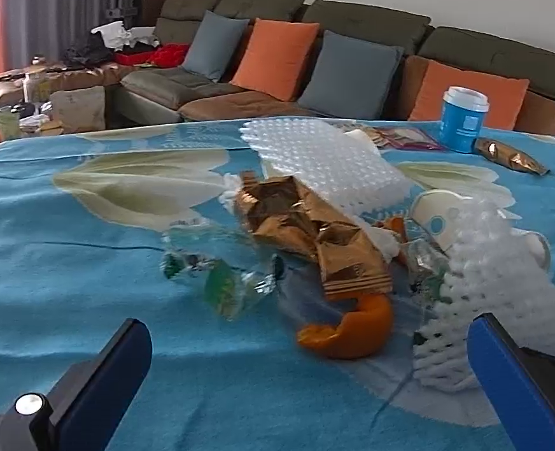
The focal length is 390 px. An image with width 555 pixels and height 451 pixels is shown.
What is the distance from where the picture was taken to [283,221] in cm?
20.0

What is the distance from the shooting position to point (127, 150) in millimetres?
356

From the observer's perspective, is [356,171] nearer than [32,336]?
No

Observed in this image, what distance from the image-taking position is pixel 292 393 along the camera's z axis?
0.157 metres

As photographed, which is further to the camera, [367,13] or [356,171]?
[367,13]

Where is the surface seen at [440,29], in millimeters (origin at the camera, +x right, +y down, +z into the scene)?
(743, -904, 1531)

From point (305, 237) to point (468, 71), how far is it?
5.134 ft

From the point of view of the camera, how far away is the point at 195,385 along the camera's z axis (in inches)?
6.12

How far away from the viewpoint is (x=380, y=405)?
0.505ft

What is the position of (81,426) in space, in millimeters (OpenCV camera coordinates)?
(-43, 43, 68)

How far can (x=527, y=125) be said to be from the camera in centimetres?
122.0

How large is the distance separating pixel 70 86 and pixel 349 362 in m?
2.368

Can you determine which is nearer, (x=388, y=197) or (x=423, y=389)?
(x=423, y=389)

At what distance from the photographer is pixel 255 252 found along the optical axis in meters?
0.215

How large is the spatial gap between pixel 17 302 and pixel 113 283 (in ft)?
0.193

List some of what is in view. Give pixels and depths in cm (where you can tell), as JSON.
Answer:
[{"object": "golden snack packet", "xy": [509, 162], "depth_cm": 42.7}, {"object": "crumpled golden wrapper", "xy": [318, 236], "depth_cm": 18.7}, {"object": "foam net", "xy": [490, 301]}, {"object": "blue cup", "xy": [461, 120], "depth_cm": 43.5}, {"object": "orange peel", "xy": [349, 332], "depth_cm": 16.7}, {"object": "table", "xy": [50, 244], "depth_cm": 22.2}]

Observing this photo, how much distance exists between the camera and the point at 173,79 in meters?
2.032

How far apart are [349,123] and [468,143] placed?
0.157 meters
